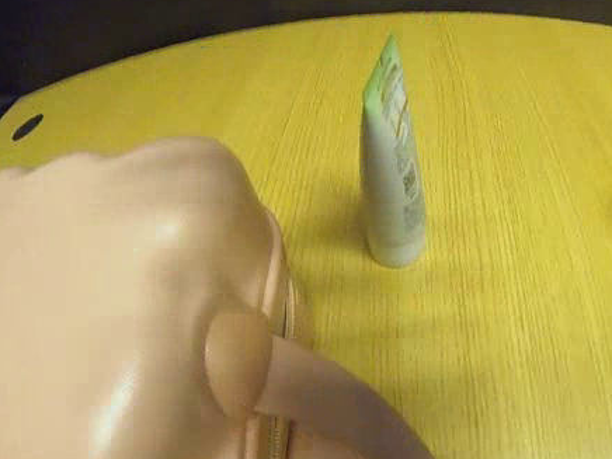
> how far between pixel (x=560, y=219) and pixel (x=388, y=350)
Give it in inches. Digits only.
6.8
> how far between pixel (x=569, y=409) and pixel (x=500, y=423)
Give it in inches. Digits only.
1.8
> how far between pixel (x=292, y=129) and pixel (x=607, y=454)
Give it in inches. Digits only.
15.5
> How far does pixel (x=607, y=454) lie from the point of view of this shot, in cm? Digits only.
18.5
